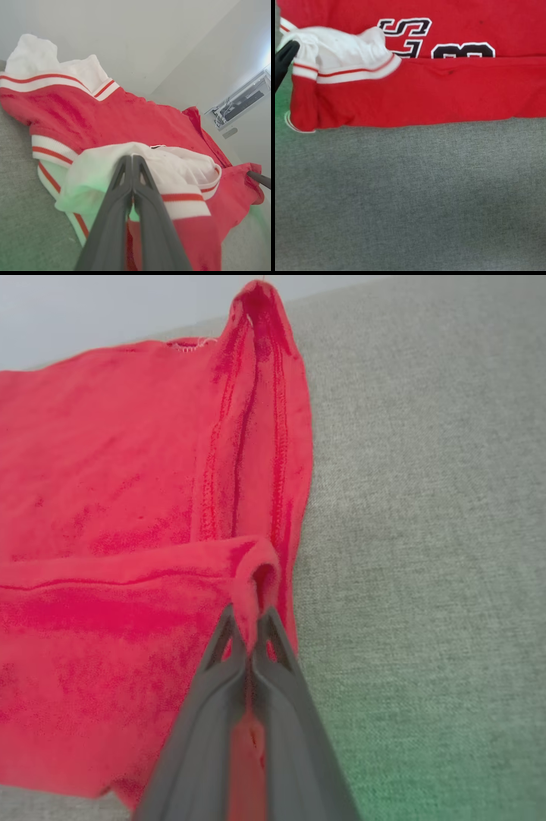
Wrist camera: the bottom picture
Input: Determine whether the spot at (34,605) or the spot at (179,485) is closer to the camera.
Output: spot at (34,605)
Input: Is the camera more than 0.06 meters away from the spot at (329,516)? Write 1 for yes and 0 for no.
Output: 1
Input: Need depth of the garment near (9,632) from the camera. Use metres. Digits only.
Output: 0.134
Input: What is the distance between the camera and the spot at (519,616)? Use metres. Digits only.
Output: 0.128
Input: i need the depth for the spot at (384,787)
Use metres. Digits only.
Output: 0.108
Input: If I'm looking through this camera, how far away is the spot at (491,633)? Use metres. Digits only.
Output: 0.126
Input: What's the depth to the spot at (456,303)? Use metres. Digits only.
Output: 0.227
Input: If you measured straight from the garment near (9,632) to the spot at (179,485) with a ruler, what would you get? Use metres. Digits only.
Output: 0.090
